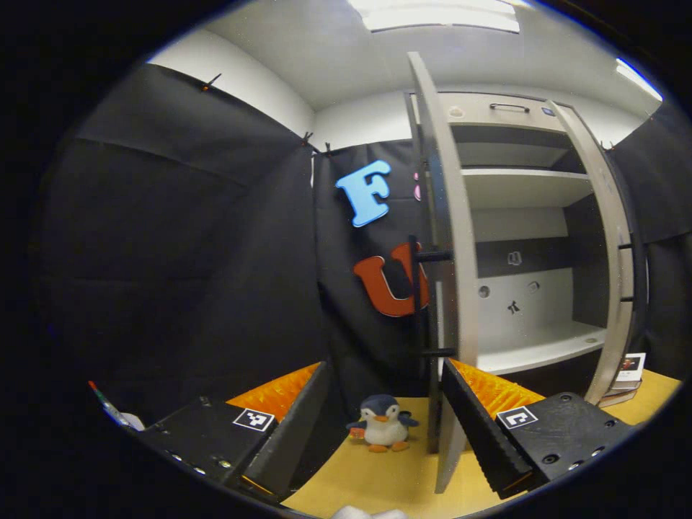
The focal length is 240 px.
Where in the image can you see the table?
(386, 476)

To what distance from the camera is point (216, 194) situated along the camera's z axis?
1.990 ft

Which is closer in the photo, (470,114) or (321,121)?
(470,114)

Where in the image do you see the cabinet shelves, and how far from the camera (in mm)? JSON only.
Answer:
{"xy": [537, 346], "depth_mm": 375}

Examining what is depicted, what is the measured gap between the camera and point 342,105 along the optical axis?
60.61 inches

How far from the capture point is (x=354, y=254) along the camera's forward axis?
100.8 cm

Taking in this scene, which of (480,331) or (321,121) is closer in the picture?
(480,331)

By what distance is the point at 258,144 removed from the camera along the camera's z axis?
2.403 ft

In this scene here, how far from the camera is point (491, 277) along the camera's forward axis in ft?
1.843

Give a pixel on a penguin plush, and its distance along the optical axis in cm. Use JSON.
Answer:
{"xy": [382, 424], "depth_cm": 46.9}

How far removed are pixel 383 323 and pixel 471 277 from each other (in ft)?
2.865

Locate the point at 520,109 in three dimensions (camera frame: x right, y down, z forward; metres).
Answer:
(0.386, -0.424, 0.317)

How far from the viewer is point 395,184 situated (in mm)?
974

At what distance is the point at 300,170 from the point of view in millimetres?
959

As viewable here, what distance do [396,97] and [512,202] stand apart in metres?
1.531

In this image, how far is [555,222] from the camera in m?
0.497

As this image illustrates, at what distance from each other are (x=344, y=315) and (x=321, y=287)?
172 millimetres

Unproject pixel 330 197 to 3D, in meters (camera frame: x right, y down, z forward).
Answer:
(-0.080, -0.327, 1.055)

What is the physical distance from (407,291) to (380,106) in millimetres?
1561

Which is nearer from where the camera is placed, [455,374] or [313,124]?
[455,374]
